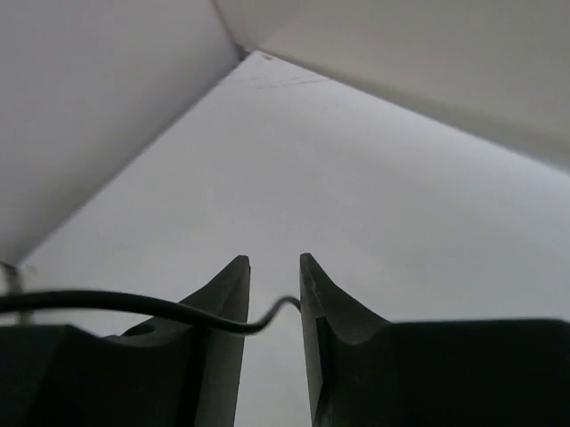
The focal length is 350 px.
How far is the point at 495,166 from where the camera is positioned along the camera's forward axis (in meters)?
0.463

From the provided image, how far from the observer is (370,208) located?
49.5 centimetres

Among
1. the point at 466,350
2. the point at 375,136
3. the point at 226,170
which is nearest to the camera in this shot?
the point at 466,350

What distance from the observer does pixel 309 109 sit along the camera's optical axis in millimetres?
644

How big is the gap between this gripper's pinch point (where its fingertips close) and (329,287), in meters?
0.049

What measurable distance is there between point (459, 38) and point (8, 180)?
829mm

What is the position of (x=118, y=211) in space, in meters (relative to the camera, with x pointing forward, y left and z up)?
(0.686, 0.329, 0.010)

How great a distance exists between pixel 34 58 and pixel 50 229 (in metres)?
0.372

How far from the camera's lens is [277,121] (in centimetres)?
65.8

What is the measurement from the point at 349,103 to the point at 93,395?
2.080ft

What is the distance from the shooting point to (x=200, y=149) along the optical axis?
0.696 meters

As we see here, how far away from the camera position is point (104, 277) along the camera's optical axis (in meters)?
0.610

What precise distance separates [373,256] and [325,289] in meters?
0.371

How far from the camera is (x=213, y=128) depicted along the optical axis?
28.19 inches

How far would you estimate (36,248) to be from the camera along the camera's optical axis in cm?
72.0

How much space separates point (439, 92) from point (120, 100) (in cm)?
64.9

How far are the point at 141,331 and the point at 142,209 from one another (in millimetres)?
644

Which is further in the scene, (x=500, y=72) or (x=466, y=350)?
(x=500, y=72)

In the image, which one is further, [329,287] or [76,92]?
[76,92]

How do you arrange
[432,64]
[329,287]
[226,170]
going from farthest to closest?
[226,170] → [432,64] → [329,287]

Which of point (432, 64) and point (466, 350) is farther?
point (432, 64)

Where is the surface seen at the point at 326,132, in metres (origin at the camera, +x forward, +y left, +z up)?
(0.600, -0.068, 0.142)

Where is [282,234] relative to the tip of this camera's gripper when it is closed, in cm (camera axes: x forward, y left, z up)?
(37.6, 0.1, -0.8)

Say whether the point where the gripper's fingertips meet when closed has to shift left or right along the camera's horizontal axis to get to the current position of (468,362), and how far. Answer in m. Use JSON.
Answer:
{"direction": "right", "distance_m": 0.022}

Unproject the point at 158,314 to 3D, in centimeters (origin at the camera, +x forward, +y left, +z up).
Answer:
(8.5, 3.1, -2.4)

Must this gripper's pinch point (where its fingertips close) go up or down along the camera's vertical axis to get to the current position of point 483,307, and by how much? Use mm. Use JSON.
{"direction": "down", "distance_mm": 81}

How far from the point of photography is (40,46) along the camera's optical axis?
2.075 feet
